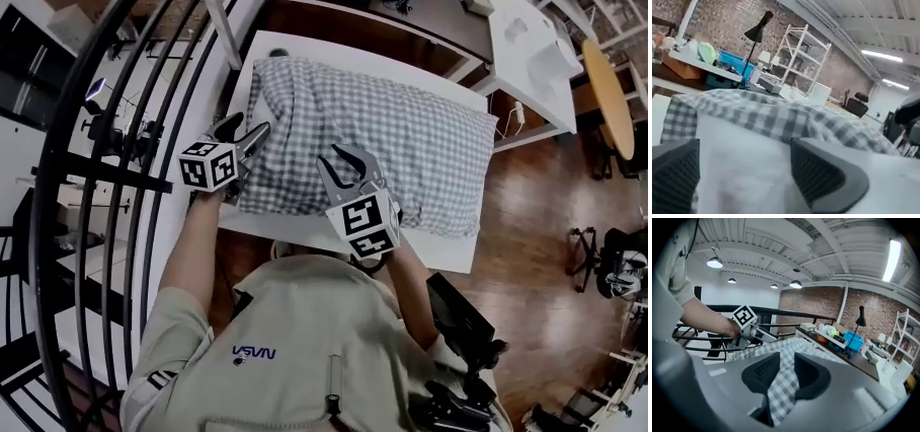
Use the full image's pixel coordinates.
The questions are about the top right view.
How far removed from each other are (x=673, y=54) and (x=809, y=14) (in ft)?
12.08

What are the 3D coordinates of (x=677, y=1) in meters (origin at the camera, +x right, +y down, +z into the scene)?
(-1.880, -1.854, 1.477)

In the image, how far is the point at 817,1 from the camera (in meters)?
3.01

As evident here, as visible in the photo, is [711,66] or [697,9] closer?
[711,66]

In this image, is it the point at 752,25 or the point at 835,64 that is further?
the point at 835,64

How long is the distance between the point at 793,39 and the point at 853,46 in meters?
2.18

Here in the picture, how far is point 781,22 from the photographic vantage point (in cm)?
287.8

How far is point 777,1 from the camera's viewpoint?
2570 mm

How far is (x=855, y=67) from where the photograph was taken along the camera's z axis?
5.33m

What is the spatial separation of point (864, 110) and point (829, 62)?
191.3cm

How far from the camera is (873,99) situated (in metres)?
5.50

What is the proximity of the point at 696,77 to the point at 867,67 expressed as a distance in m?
6.35

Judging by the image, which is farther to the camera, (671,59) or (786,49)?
(786,49)

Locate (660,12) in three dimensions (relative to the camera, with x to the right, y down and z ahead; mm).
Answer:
(-2169, -1618, 1397)

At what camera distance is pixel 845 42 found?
418.5 cm

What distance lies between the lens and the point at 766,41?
2.90 m

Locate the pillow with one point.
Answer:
[748, 208]

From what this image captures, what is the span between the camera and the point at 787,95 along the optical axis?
4.137 ft
